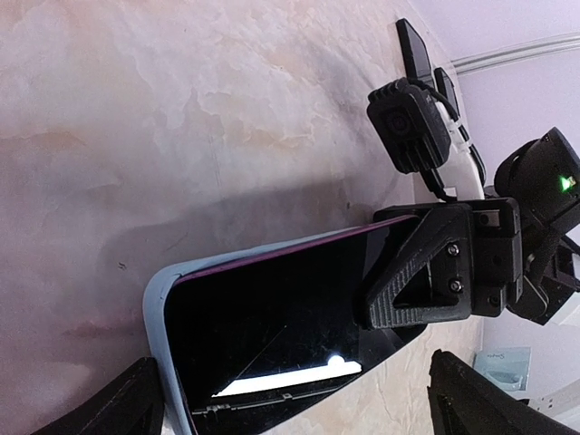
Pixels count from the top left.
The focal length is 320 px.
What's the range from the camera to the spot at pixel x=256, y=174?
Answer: It's 0.149 metres away.
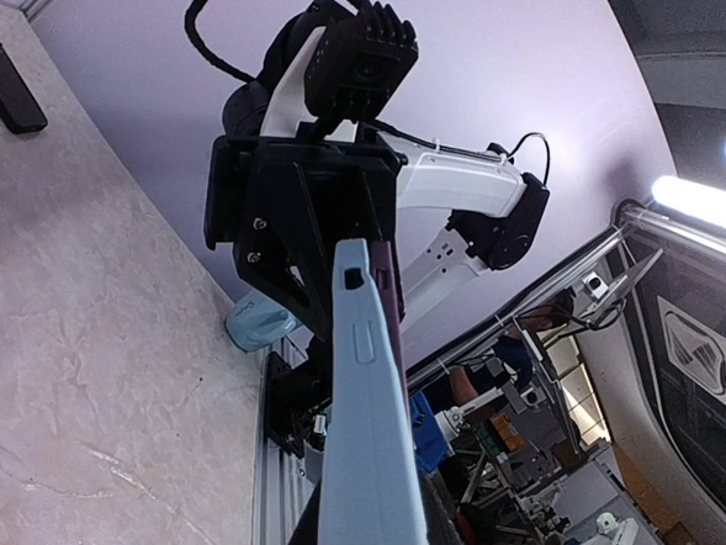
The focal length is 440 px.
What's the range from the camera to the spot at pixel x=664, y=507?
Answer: It's 3.948 metres away.
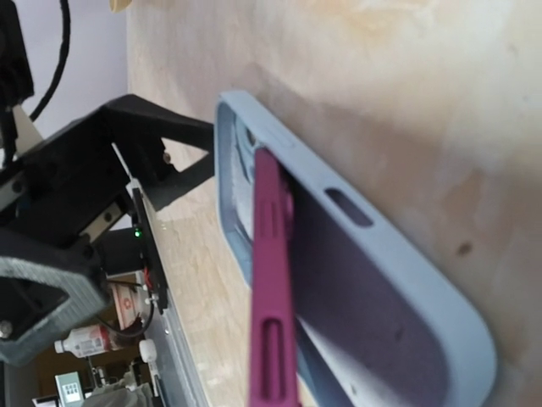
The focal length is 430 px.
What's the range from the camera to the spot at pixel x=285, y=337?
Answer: It's 0.068 metres away.
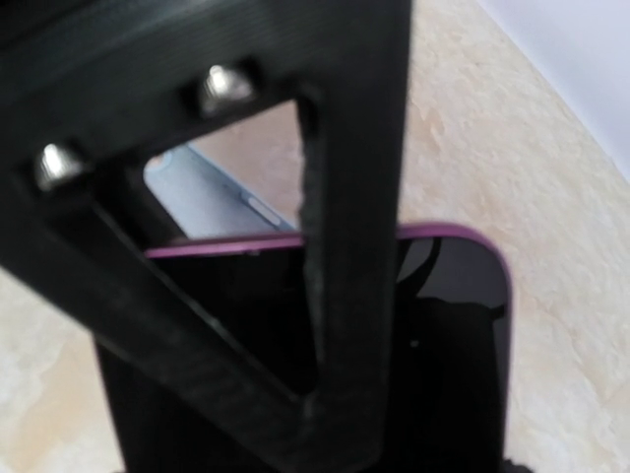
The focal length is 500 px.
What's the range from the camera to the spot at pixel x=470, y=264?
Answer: It's 0.086 metres away.
